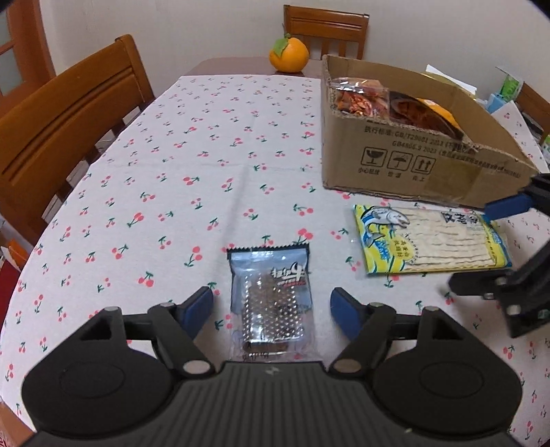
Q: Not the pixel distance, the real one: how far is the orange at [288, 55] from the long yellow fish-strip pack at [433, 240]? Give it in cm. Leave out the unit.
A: 43.3
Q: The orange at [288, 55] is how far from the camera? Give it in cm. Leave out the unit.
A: 41.6
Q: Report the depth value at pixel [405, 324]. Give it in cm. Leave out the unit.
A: 8.8
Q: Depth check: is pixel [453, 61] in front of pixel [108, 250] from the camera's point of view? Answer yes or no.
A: no
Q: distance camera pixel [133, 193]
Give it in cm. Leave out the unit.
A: 23.4
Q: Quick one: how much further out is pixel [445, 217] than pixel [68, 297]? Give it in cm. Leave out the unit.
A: 4.2
